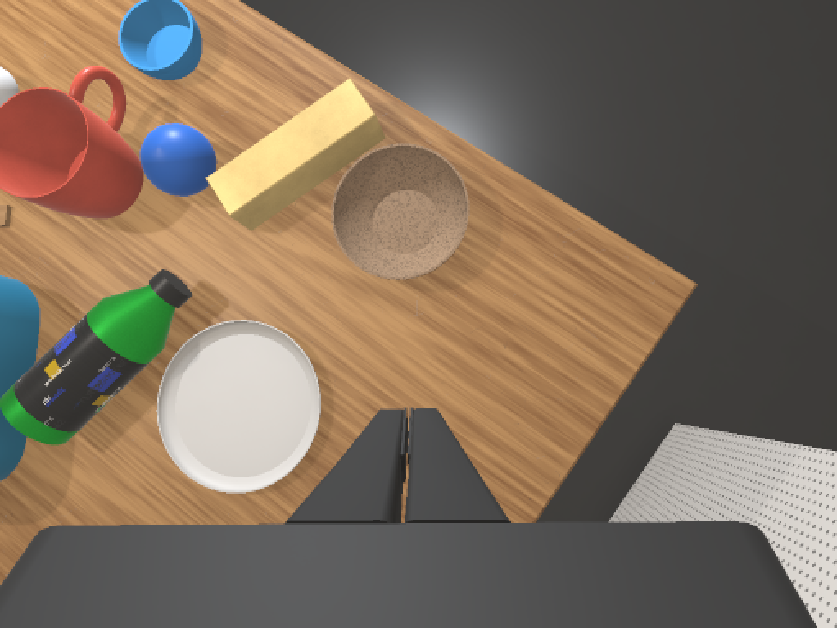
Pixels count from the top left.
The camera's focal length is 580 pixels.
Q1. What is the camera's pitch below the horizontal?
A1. 79°

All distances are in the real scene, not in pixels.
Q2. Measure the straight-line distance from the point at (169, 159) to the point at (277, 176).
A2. 8 centimetres

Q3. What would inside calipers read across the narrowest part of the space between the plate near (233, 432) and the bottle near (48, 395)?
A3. 1 centimetre

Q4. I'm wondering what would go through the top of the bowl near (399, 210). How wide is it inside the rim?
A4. 10 centimetres

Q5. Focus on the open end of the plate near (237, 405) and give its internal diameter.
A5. 13 centimetres

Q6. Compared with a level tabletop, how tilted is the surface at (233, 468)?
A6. 1°

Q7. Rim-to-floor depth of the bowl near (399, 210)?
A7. 3 centimetres

